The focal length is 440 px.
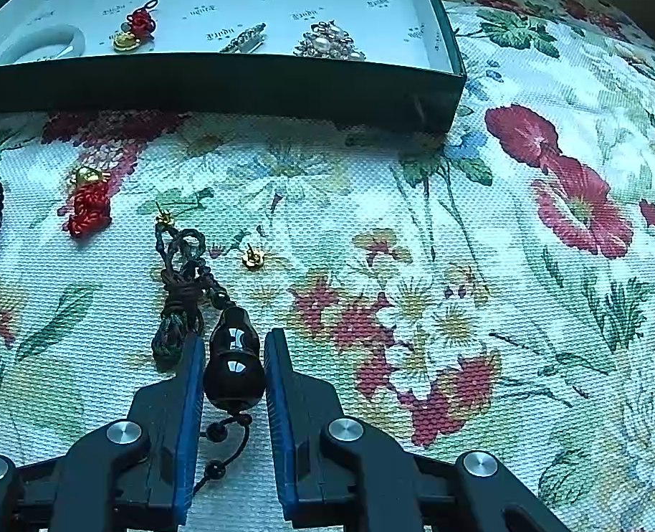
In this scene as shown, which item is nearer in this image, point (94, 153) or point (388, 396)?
point (388, 396)

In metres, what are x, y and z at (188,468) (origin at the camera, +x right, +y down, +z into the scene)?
(-0.025, 0.039, 0.074)

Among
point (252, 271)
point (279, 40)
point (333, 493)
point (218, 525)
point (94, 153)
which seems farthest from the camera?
point (279, 40)

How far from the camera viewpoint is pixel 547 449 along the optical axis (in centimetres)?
13.2

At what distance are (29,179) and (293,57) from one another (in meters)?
0.140

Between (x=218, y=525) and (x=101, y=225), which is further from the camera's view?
(x=101, y=225)

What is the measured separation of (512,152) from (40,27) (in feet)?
1.140

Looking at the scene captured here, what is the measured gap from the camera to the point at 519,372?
147 mm

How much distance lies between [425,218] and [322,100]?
7.2cm

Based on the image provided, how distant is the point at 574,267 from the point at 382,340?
0.315ft

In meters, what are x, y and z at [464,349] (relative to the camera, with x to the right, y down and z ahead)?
(0.049, 0.030, 0.150)

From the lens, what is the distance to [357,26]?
0.833 ft

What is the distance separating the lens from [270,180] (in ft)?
0.601

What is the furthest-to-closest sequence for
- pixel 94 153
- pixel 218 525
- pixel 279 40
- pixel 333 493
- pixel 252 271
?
pixel 279 40 → pixel 94 153 → pixel 252 271 → pixel 218 525 → pixel 333 493

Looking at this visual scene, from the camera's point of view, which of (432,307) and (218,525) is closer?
(218,525)

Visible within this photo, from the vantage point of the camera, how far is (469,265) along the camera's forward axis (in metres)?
0.168

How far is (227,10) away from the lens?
261 mm

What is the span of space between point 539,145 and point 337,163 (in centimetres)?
11.4

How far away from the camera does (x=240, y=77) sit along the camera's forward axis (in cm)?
18.2

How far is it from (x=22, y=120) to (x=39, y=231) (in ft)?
0.306

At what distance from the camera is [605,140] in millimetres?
220

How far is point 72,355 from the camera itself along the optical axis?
0.135 m

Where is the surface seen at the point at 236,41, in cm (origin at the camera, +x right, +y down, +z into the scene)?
(-4.6, -12.5, 21.8)
